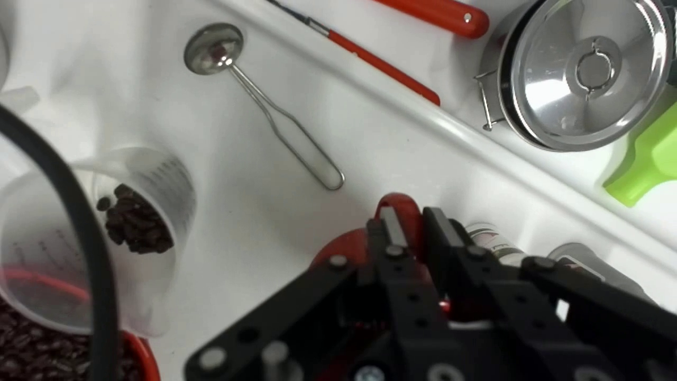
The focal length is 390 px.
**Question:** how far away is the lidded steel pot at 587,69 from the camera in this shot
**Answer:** 0.224 meters.

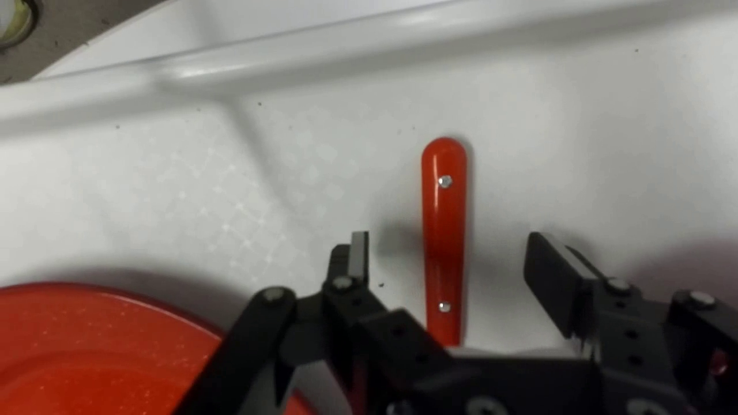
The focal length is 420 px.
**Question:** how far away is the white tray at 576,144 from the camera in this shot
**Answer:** 0.171 meters.

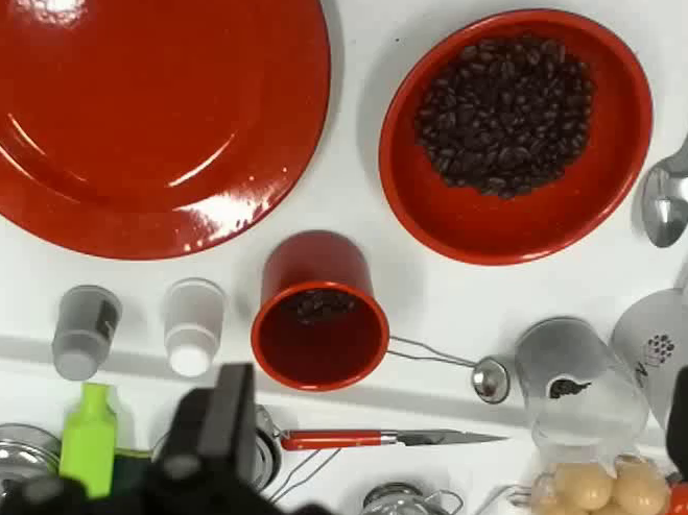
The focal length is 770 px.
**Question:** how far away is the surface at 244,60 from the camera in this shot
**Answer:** 0.482 meters.

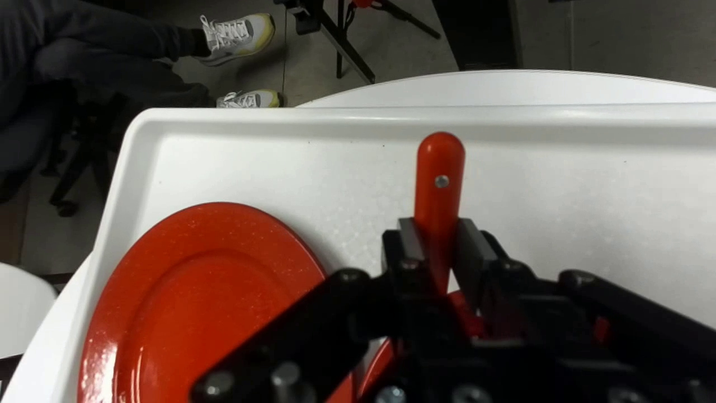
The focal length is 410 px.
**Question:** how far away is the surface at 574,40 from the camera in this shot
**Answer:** 1.035 meters.

